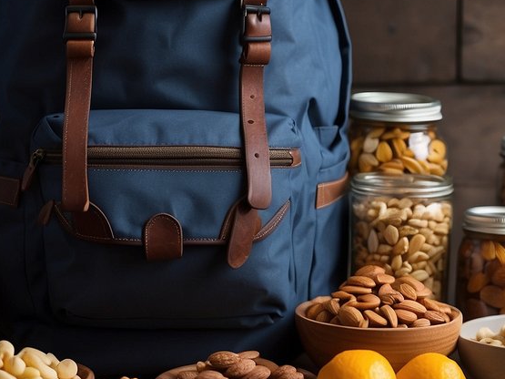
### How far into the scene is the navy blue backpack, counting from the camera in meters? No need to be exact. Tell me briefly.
From the lens, the navy blue backpack is about 1.3 m away.

